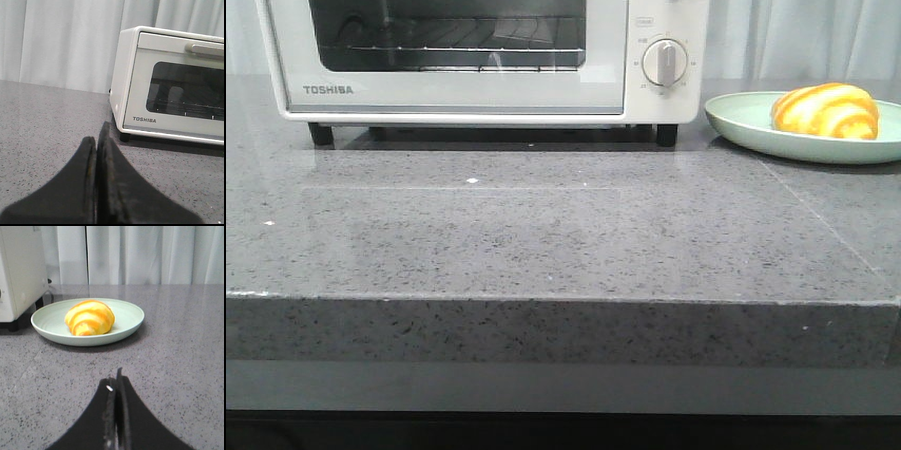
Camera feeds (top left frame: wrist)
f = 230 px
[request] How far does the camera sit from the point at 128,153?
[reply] 0.388 m
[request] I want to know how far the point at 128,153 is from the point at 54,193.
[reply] 0.328 m
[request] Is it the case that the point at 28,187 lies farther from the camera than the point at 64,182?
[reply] yes
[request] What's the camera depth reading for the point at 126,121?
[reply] 0.400 m
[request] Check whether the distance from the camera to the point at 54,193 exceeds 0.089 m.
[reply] no
